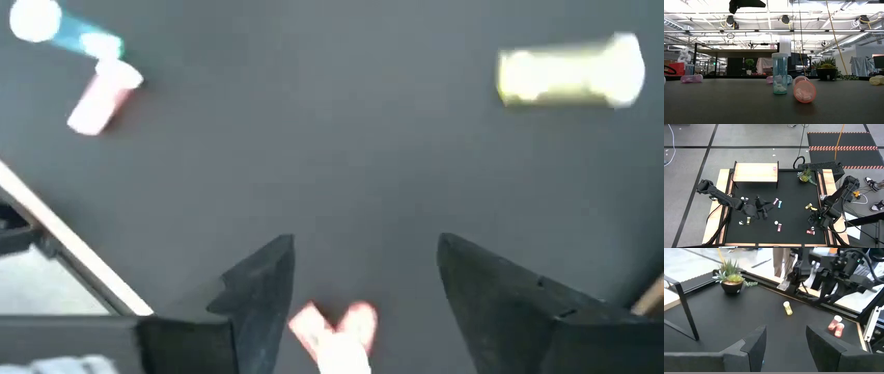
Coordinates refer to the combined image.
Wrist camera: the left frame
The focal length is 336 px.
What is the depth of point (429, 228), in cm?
22.6
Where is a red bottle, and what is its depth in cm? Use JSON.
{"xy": [359, 324], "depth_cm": 22.5}
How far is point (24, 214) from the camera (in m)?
0.31
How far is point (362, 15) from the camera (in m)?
0.23
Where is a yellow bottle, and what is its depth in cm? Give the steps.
Pixel: (570, 73)
Edges: (570, 43), (570, 105)
Span in pixels = 105 - 43 = 62 px
Physical span: about 3.6 cm
Depth = focal length * physical span / span in pixels = 336 * 3.6 / 62 = 19.5 cm
